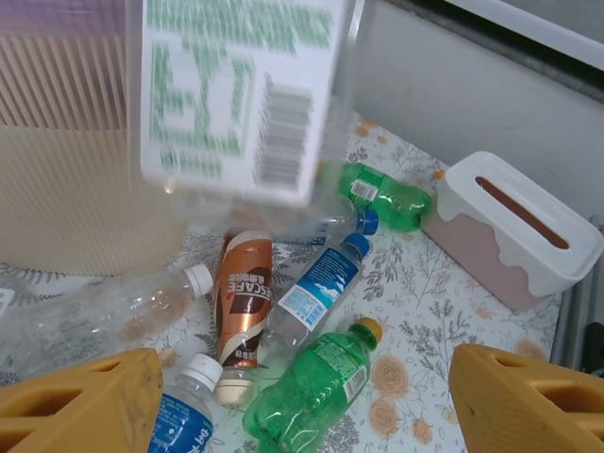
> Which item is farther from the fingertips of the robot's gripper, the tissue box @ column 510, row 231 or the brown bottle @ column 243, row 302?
the tissue box
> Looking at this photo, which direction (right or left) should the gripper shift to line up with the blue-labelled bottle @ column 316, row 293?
right
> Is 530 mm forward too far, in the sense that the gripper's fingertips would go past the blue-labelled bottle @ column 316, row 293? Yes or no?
yes
